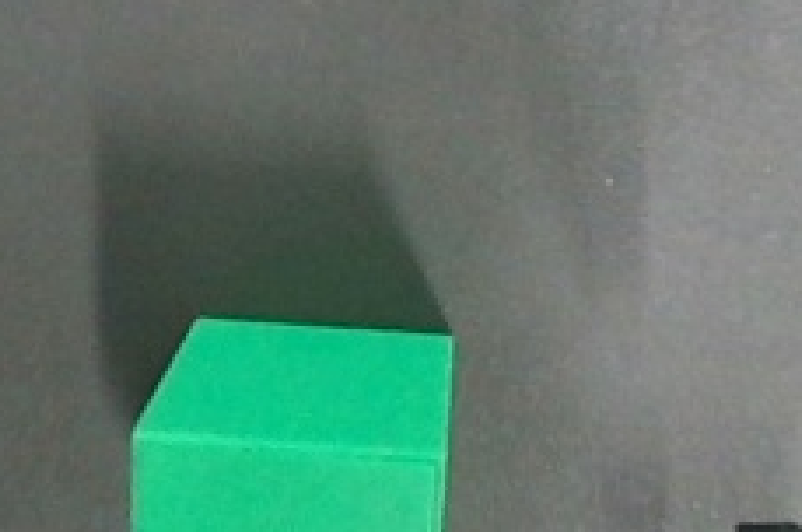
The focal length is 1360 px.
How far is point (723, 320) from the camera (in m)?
0.178
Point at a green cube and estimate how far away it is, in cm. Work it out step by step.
Location: (292, 516)
Opposite edges: (129, 510), (444, 531)
Size in pixels = √((444 − 129)² + (531 − 510)²) = 316 px
Physical size ≈ 3.5 cm
Depth = focal length × physical size / size in pixels = 1360 × 3.5 / 316 = 15.1 cm
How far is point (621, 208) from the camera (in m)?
0.175
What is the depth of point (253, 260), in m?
0.178
